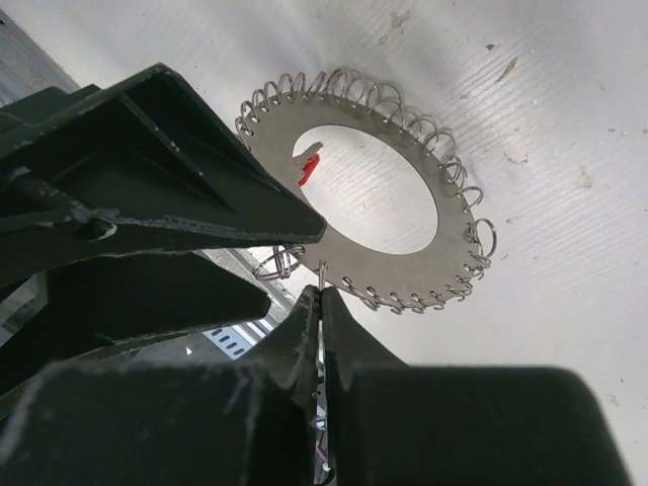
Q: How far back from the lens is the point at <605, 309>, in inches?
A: About 11.3 in from the camera.
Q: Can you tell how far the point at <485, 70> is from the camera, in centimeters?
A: The depth is 22.5 cm.
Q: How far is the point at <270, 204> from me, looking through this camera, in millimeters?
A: Roughly 141 mm.
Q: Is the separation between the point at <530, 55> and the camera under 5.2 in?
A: no
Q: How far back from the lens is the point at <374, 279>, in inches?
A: Somewhere near 7.1 in.
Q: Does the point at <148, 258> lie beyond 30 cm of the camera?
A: no
